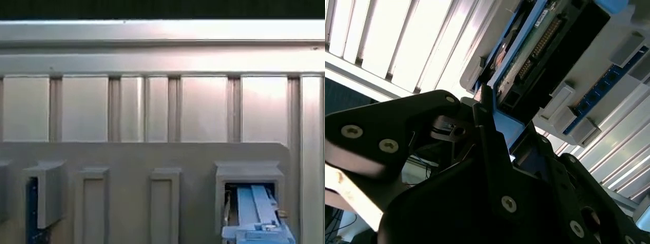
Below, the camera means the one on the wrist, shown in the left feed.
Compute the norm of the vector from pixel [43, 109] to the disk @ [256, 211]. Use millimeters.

172 mm or so.

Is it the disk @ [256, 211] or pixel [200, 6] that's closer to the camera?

The disk @ [256, 211] is in front.

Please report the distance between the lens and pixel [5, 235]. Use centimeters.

Pixel [5, 235] sits about 29.0 cm away.

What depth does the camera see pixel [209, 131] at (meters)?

I'd say 0.276 m.

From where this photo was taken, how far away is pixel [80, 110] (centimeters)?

It's 28.9 cm away.

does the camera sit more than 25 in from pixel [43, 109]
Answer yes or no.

No

